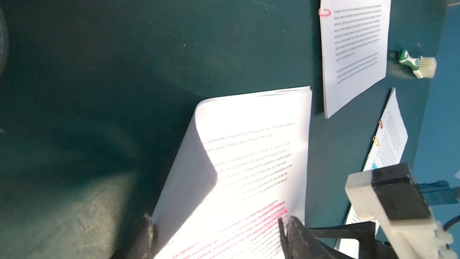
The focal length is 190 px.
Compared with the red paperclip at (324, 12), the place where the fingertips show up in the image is lower.
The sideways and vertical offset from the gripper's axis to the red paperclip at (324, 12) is 11.0 cm right and 8.3 cm up.
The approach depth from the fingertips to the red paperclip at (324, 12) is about 16.6 cm.
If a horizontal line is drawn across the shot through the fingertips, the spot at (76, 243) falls below it.
